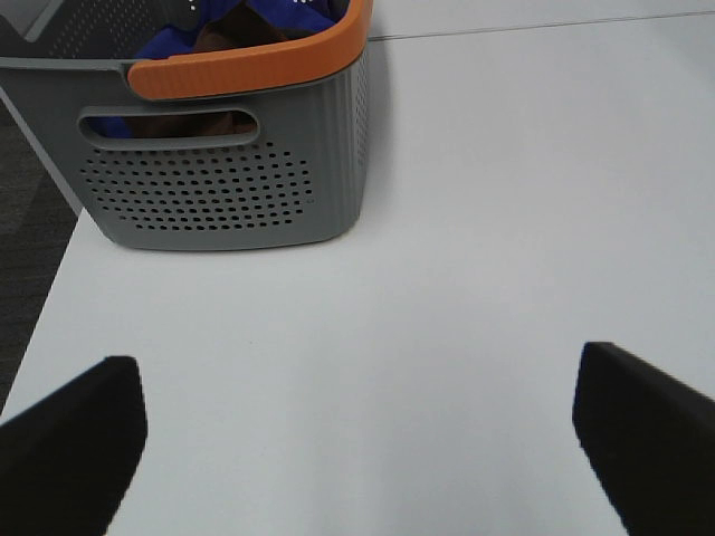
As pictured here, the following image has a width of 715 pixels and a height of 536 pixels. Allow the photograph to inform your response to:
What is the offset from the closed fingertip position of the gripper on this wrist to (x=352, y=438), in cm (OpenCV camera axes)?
(-0.2, 9.7, 24.6)

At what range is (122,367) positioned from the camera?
110 millimetres

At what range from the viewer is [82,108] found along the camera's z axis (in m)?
0.357

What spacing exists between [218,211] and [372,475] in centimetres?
22.7

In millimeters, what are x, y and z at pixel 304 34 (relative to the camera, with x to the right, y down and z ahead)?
(-51, -211, 556)

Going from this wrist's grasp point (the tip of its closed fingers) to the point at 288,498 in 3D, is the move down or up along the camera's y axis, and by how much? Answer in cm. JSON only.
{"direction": "down", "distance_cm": 12.7}

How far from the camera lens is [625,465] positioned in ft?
0.338

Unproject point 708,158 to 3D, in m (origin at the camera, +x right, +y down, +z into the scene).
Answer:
(0.329, -0.080, 0.519)

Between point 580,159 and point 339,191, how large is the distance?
0.250 m

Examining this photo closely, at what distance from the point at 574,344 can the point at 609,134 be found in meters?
0.254

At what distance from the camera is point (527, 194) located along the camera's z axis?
1.654ft

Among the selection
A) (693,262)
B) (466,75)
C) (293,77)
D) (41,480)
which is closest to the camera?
(41,480)

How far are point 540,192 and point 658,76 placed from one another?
0.237 m

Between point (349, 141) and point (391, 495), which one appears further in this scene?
point (349, 141)

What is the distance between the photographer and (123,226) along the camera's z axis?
1.509 ft

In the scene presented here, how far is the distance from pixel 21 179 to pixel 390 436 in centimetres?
169.7

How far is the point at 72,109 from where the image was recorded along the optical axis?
0.359m

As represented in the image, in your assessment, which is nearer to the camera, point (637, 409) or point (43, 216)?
point (637, 409)

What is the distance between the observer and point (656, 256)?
0.449 meters

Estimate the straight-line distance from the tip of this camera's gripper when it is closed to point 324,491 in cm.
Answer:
25.7

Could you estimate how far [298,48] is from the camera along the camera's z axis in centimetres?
32.4

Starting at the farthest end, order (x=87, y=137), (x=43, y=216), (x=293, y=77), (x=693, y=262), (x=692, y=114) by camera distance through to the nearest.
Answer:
(x=43, y=216), (x=692, y=114), (x=693, y=262), (x=87, y=137), (x=293, y=77)

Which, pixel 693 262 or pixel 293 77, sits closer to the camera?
pixel 293 77

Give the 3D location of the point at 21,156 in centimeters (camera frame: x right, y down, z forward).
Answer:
(-104.7, -27.2, 174.7)

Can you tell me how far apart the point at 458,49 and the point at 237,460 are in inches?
20.91

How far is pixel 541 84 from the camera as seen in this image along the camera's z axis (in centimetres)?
61.5

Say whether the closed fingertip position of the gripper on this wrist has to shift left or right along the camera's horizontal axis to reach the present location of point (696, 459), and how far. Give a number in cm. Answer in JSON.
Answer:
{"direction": "right", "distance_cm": 5.1}
